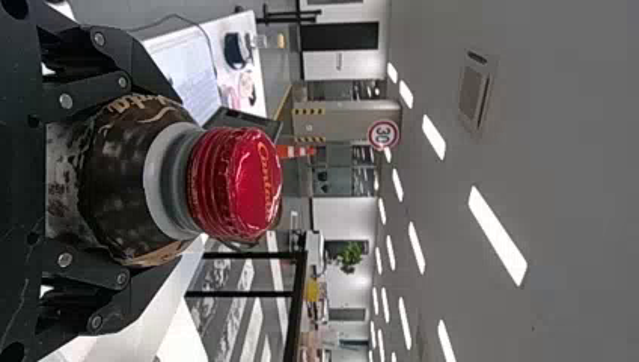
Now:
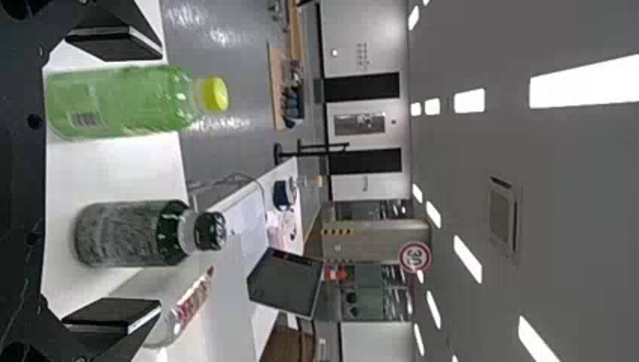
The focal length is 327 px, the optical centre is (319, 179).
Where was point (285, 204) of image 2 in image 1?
[240, 62]
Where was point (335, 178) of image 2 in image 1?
[307, 55]
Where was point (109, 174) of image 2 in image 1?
out of view
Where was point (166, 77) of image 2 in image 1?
out of view
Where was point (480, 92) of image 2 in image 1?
out of view
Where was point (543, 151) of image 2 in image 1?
[527, 19]
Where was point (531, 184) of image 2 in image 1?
[507, 58]
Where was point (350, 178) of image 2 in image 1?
[323, 55]
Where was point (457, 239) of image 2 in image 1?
[426, 118]
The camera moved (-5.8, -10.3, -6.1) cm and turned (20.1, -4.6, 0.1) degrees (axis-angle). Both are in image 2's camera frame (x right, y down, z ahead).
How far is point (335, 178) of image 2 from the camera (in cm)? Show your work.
Same point in image 1: (307, 55)
Lens distortion: small
With the camera's turn undone = (307, 55) rotated by (-20.1, 4.6, -0.1) degrees = (333, 175)
Disparity in y = 175 - 178 = -3 px, too small to triangulate
Estimated depth ≈ 939.2 cm
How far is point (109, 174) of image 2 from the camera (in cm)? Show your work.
Same point in image 1: out of view, so can't triangulate
Estimated depth ≈ 35.6 cm
